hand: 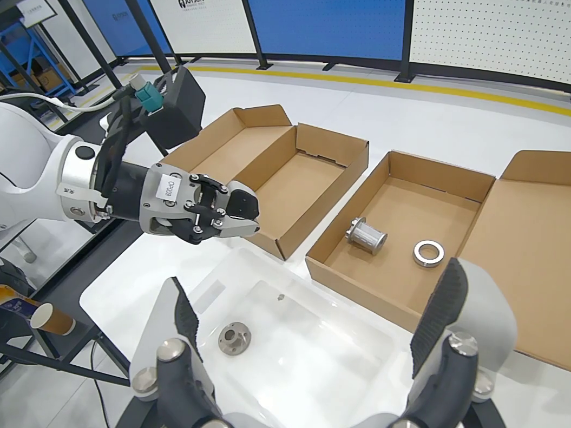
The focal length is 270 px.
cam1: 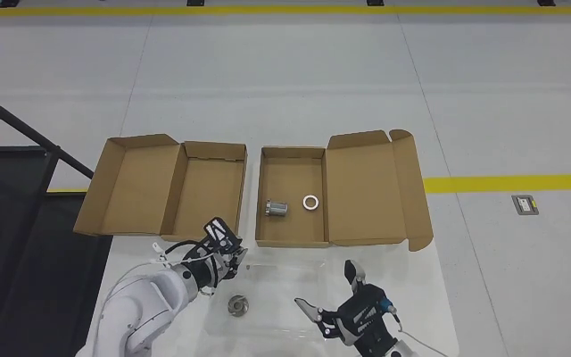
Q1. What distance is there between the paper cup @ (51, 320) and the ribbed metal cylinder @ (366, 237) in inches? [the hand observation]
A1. 31.3 in.

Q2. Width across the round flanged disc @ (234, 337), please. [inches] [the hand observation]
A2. 2.1 in.

